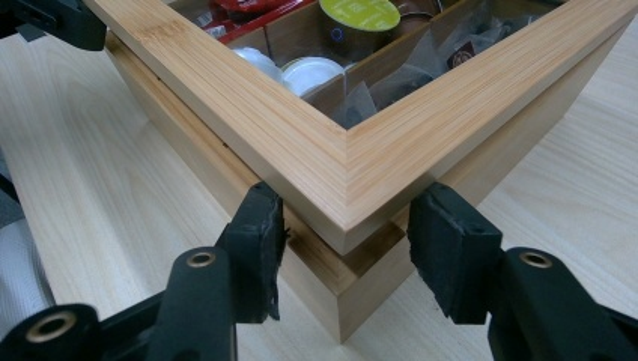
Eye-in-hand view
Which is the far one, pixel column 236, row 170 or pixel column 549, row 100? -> Pixel column 549, row 100
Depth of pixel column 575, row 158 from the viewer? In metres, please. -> 0.216 metres
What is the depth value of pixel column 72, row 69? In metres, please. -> 0.324 metres
